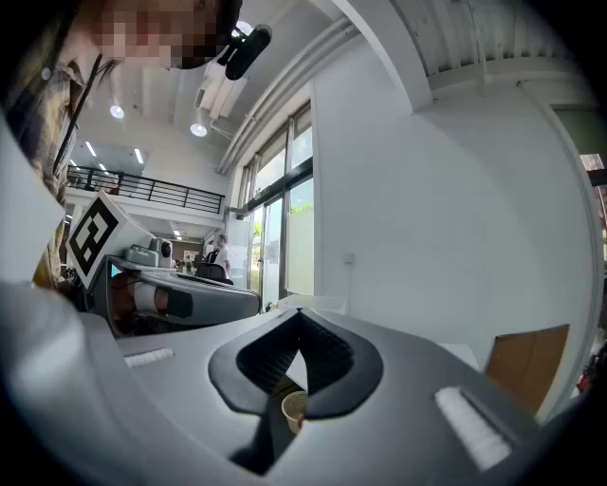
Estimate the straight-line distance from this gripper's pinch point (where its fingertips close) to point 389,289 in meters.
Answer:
1.07

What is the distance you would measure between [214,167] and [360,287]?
20.924ft

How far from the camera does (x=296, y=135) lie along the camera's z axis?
2.69 m

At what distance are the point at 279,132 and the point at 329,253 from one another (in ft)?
11.91

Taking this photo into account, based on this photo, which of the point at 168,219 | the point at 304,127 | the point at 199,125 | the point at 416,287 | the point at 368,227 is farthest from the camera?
the point at 168,219

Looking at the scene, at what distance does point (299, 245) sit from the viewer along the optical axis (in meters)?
2.16

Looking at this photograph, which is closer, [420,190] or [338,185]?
[420,190]

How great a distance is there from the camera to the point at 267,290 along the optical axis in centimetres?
265.7

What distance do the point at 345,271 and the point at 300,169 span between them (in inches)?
70.01

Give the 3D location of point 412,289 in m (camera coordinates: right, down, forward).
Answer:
(0.741, 0.346, 0.791)

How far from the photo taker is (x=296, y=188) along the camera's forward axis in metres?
2.44

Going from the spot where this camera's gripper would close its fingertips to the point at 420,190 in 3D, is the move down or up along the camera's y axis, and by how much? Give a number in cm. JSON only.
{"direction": "up", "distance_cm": 39.0}

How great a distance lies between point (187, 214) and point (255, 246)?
3.22 m

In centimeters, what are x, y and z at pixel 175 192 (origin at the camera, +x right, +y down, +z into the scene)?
(-450.0, -165.6, 406.8)

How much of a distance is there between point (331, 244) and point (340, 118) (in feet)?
4.93

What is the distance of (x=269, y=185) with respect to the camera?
2.88 m

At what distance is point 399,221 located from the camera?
35.92 inches

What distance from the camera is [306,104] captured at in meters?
2.52

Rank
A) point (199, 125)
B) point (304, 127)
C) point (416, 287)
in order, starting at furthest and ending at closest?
point (199, 125) > point (304, 127) > point (416, 287)

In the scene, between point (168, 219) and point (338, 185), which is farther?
point (168, 219)

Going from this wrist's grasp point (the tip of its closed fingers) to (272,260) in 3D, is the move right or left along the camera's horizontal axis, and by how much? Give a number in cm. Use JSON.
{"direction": "left", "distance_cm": 52.4}

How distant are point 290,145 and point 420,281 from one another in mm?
3024

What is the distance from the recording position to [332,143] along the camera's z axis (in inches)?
57.12

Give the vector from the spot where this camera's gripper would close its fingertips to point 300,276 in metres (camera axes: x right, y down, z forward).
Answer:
(-0.009, 0.511, 1.960)

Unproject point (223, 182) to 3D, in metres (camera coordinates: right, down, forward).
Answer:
(-3.135, -2.240, 5.177)

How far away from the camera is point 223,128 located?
3652mm
